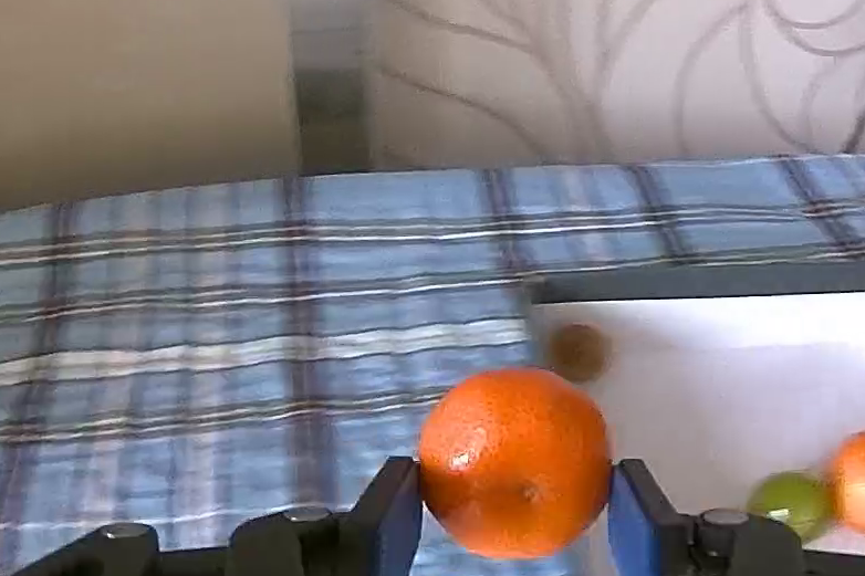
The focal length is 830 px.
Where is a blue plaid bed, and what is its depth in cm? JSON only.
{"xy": [98, 367], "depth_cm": 33.2}
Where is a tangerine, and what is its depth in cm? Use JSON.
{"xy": [516, 460], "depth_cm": 13.8}
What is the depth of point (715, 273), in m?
0.34
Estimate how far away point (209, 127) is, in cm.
49.3
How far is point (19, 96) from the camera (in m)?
0.45
